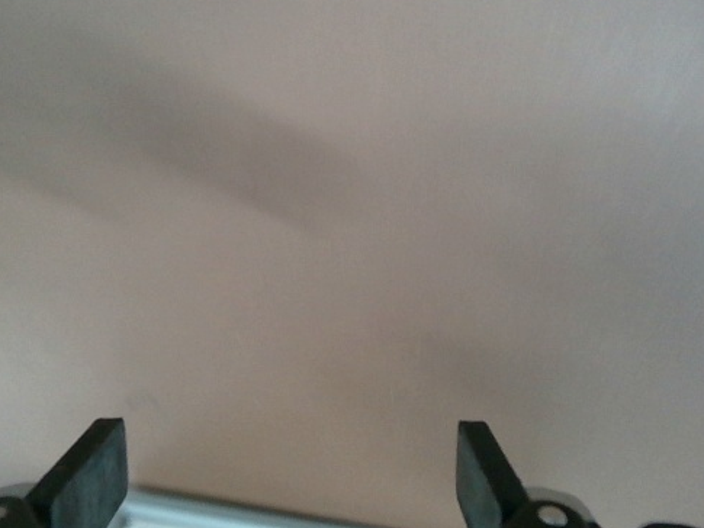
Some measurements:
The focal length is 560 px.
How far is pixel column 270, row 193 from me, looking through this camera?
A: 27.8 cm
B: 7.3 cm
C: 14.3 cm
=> A
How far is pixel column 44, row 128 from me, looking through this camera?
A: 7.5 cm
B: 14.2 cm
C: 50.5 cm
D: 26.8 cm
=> D
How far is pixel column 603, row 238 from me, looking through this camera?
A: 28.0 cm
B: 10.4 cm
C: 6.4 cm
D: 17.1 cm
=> A
